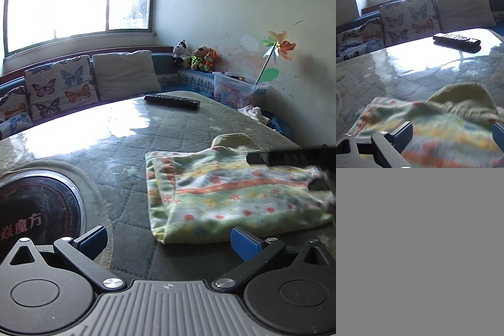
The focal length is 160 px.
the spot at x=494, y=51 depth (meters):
0.368
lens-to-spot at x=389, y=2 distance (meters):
2.046
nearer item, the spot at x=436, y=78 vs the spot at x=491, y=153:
spot at x=491, y=153
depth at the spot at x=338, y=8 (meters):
1.737
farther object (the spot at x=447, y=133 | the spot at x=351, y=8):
spot at x=351, y=8
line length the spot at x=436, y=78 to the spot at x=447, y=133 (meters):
0.162
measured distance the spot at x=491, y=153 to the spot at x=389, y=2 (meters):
2.326
